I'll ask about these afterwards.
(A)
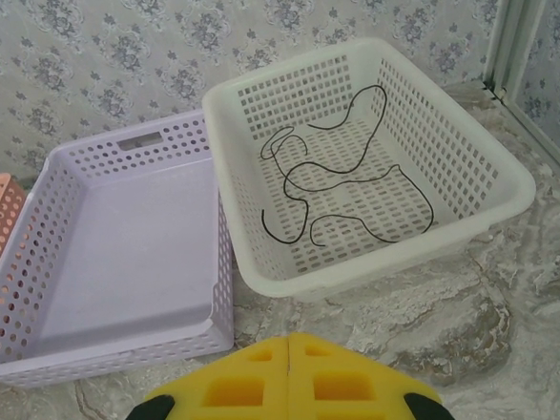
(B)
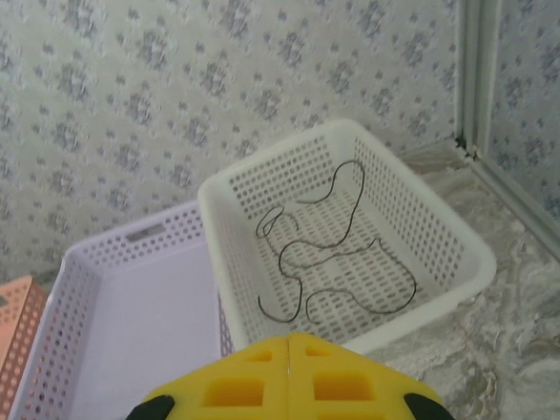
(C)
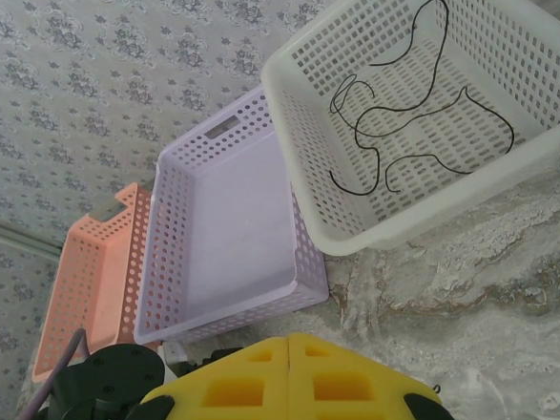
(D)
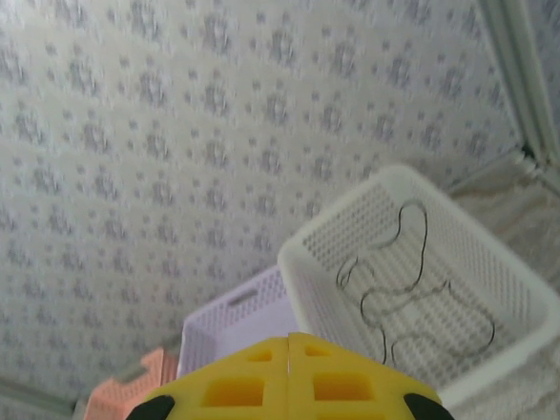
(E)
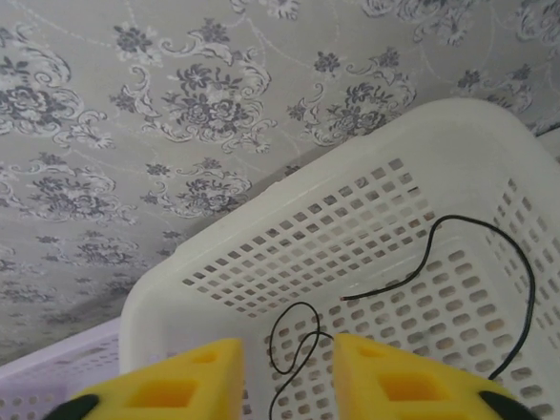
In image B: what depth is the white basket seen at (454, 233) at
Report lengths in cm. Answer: Approximately 38.3 cm.
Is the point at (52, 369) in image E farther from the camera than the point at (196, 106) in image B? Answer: No.
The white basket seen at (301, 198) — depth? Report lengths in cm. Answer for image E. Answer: Approximately 21.8 cm.
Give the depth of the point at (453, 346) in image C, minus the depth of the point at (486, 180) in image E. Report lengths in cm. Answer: 14.6 cm.
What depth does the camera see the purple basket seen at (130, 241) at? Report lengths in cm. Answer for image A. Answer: Approximately 50.5 cm.
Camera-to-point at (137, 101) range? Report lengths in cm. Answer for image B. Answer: Approximately 52.6 cm.
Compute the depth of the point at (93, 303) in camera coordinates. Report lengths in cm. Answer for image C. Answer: Approximately 70.6 cm.
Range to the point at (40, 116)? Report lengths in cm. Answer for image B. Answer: Approximately 51.6 cm.
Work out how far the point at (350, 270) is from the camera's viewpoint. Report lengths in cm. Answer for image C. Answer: Approximately 43.0 cm.
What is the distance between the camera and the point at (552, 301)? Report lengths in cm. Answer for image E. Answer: Approximately 17.8 cm.
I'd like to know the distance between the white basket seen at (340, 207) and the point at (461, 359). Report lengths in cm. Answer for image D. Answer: Approximately 28.3 cm.
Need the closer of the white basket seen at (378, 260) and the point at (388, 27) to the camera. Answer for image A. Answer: The white basket seen at (378, 260).
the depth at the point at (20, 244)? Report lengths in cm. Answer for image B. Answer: Approximately 65.3 cm.
